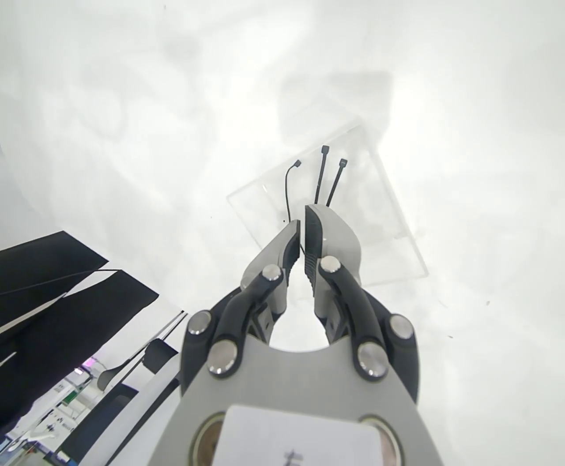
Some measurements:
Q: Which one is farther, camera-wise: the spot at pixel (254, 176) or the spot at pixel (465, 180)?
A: the spot at pixel (254, 176)
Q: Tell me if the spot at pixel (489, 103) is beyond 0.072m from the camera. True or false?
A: true
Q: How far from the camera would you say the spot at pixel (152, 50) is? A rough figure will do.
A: about 0.14m
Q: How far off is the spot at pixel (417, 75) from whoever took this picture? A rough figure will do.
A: about 0.11m
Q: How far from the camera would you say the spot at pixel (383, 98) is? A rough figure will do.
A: about 0.11m
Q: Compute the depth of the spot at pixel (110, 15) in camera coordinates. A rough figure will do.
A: about 0.14m
